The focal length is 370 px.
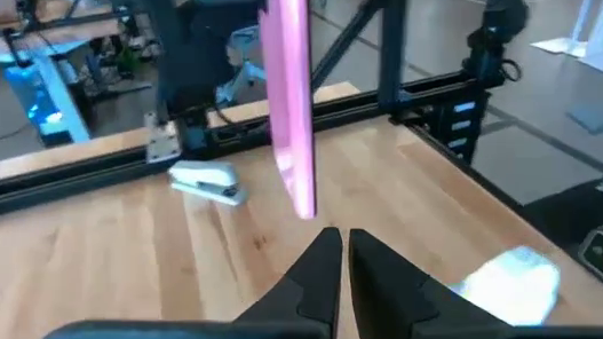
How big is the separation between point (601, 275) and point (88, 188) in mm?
694

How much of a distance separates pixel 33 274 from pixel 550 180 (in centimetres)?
199.7

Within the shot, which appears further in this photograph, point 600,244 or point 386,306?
point 600,244

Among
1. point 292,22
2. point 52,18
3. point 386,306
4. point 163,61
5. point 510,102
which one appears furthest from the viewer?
point 510,102

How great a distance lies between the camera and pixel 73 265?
46.4cm

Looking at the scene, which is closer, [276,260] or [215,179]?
[276,260]

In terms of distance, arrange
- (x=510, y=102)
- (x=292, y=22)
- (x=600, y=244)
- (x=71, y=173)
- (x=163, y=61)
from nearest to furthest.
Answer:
(x=292, y=22) → (x=600, y=244) → (x=163, y=61) → (x=71, y=173) → (x=510, y=102)

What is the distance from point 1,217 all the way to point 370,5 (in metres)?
0.657

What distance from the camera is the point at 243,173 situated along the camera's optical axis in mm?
604

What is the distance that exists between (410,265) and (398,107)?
2.226 ft

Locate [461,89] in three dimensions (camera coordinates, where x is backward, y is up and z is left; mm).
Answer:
(-763, 164, -331)

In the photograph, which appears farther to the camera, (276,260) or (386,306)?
(276,260)

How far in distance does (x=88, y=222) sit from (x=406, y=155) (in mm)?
499

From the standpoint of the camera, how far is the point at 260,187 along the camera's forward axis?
22.40 inches

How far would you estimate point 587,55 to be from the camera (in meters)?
2.881

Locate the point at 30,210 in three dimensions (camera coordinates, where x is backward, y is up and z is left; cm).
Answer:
(-56.1, -6.2, 41.2)

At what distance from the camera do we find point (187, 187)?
1.859 feet

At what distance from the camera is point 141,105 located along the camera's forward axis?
2.605 meters

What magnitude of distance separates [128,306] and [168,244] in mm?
94

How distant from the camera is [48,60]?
1.776 meters

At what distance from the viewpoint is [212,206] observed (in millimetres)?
540

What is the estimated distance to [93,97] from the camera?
265.8 centimetres

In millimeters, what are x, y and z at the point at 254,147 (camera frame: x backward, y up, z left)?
(-660, 39, 83)
